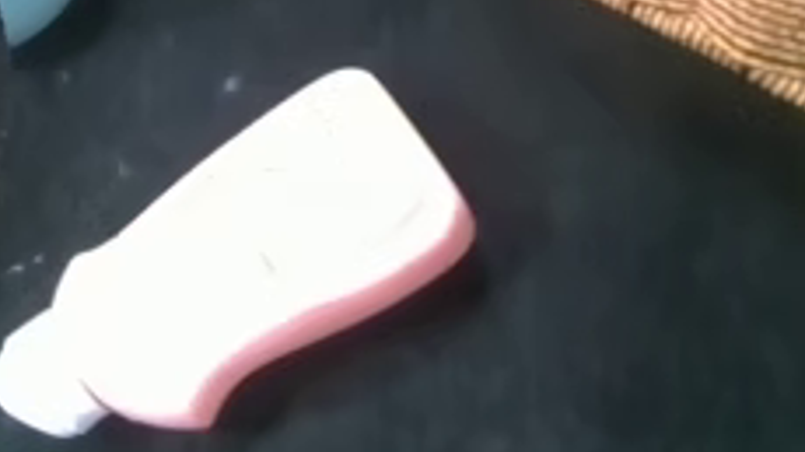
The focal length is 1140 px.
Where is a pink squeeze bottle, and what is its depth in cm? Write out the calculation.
Location: (257, 257)
Edge pixels: (18, 418), (428, 144)
Apparent size = √((428 − 18)² + (418 − 144)²) = 493 px
True size ≈ 11.3 cm
Distance = focal length × true size ÷ apparent size = 1140 × 11.3 ÷ 493 = 26.1 cm
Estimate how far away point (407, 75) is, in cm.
29.8
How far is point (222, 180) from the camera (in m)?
0.266
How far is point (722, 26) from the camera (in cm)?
26.3
